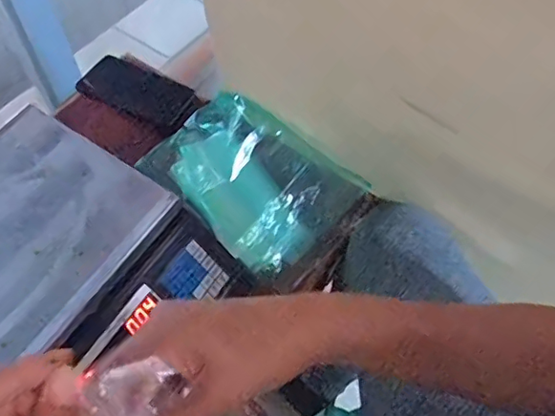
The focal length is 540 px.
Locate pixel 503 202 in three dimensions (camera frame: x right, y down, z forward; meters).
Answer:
(0.223, -0.006, 0.551)

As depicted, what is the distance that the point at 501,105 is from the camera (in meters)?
0.465

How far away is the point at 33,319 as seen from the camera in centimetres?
49.4

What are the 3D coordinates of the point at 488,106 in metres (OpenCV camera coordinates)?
(0.180, -0.087, 0.471)

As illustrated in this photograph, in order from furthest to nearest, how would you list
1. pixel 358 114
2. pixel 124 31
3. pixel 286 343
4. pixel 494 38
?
pixel 124 31
pixel 358 114
pixel 494 38
pixel 286 343

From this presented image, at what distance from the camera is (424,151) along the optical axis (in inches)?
22.09

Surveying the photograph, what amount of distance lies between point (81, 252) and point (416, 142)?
35.2cm

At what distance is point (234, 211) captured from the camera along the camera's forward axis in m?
0.641

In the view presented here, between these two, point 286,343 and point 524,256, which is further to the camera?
point 524,256

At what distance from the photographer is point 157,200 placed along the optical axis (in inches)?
21.72

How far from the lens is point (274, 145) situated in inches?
25.61

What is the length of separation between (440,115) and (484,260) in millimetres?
219

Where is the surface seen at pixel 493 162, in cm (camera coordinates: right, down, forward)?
(19.9, -4.2, 51.2)

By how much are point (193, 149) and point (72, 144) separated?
0.167m

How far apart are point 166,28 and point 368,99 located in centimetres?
83.6

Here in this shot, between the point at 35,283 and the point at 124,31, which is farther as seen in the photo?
the point at 124,31

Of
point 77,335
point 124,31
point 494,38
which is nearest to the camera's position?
point 494,38

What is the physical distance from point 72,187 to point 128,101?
27.3cm

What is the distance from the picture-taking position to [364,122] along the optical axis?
1.909 ft

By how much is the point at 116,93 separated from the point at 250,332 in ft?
1.916

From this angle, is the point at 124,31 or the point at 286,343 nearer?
the point at 286,343

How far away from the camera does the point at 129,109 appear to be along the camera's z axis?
797 mm

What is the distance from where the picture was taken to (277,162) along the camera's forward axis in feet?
2.133
